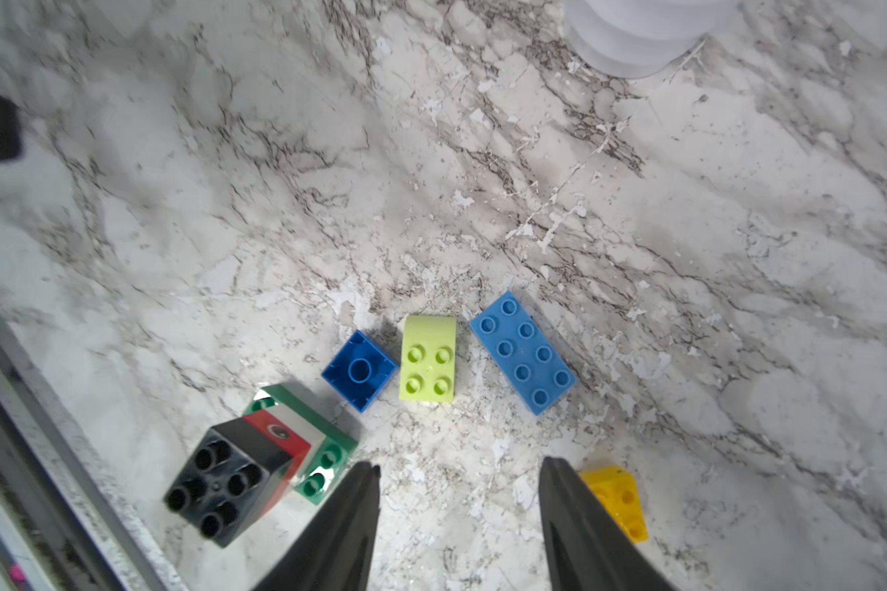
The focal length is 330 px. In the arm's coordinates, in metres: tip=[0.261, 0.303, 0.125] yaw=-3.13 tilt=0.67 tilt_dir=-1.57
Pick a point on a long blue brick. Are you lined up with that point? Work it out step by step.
Long blue brick: pixel (524, 353)
Spot straight below the gripper: (451, 420)
Offset right in the picture ~ 0.042 m
Offset up in the picture ~ 0.039 m
Picture right, in the arm's axes = (cos(yaw), sin(yaw)) = (cos(-3.13), sin(-3.13)) = (-1.000, -0.012)
Picture up, in the arm's axes = (-sin(yaw), cos(yaw)) = (0.012, -1.000)
Move = offset right * picture right + offset up * picture up = 0.042 * (-1.000, -0.012) + 0.039 * (0.012, -1.000) = (-0.042, -0.040) m
New position = tip + move = (0.261, 0.303) + (-0.042, -0.040) = (0.219, 0.263) m
Length of the move = sqrt((-0.042)**2 + (-0.040)**2) = 0.058 m
Lined up (within 0.02 m)? 0.058 >= 0.02, so no
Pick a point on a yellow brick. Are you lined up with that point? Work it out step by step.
Yellow brick: pixel (617, 504)
Spot straight below the gripper: (451, 420)
Offset right in the picture ~ 0.092 m
Offset up in the picture ~ -0.038 m
Picture right, in the arm's axes = (cos(yaw), sin(yaw)) = (cos(-3.13), sin(-3.13)) = (-1.000, -0.012)
Picture up, in the arm's axes = (-sin(yaw), cos(yaw)) = (0.012, -1.000)
Move = offset right * picture right + offset up * picture up = 0.092 * (-1.000, -0.012) + (-0.038) * (0.012, -1.000) = (-0.092, 0.037) m
New position = tip + move = (0.261, 0.303) + (-0.092, 0.037) = (0.169, 0.340) m
Length of the move = sqrt((-0.092)**2 + 0.037**2) = 0.099 m
Lined up (within 0.02 m)? 0.099 >= 0.02, so no
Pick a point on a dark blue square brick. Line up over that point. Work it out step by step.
Dark blue square brick: pixel (360, 369)
Spot straight below the gripper: (451, 420)
Offset right in the picture ~ -0.054 m
Offset up in the picture ~ 0.030 m
Picture right, in the arm's axes = (cos(yaw), sin(yaw)) = (cos(-3.13), sin(-3.13)) = (-1.000, -0.012)
Picture up, in the arm's axes = (-sin(yaw), cos(yaw)) = (0.012, -1.000)
Move = offset right * picture right + offset up * picture up = -0.054 * (-1.000, -0.012) + 0.030 * (0.012, -1.000) = (0.054, -0.029) m
New position = tip + move = (0.261, 0.303) + (0.054, -0.029) = (0.315, 0.274) m
Length of the move = sqrt(0.054**2 + (-0.029)**2) = 0.061 m
Already lined up (within 0.02 m)? 0.061 >= 0.02, so no
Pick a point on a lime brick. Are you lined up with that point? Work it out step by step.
Lime brick: pixel (428, 359)
Spot straight below the gripper: (451, 420)
Offset right in the picture ~ -0.014 m
Offset up in the picture ~ 0.035 m
Picture right, in the arm's axes = (cos(yaw), sin(yaw)) = (cos(-3.13), sin(-3.13)) = (-1.000, -0.012)
Picture up, in the arm's axes = (-sin(yaw), cos(yaw)) = (0.012, -1.000)
Move = offset right * picture right + offset up * picture up = -0.014 * (-1.000, -0.012) + 0.035 * (0.012, -1.000) = (0.014, -0.035) m
New position = tip + move = (0.261, 0.303) + (0.014, -0.035) = (0.275, 0.268) m
Length of the move = sqrt(0.014**2 + (-0.035)**2) = 0.038 m
Lined up (within 0.02 m)? 0.038 >= 0.02, so no
